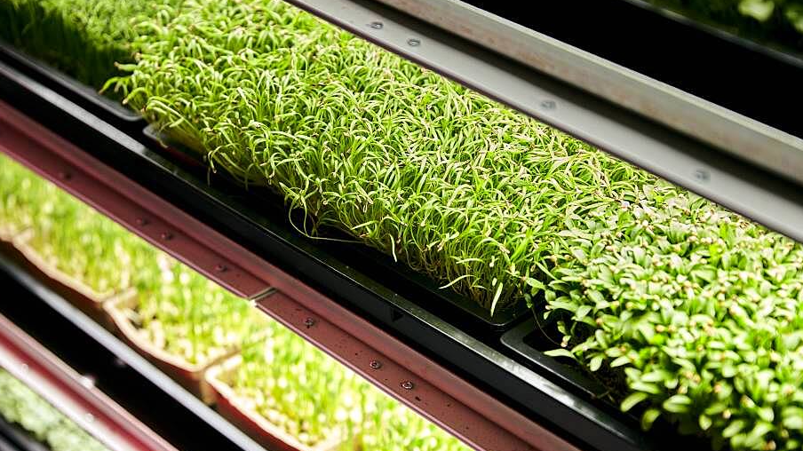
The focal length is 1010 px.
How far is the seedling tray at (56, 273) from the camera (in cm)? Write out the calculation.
Opposite edges: (13, 238), (105, 301)
True span ≈ 29.9 cm
Apparent span = √((105 - 13)² + (301 - 238)²) = 112 px
Depth = focal length × true span / apparent span = 1010 × 29.9 / 112 = 269.6 cm
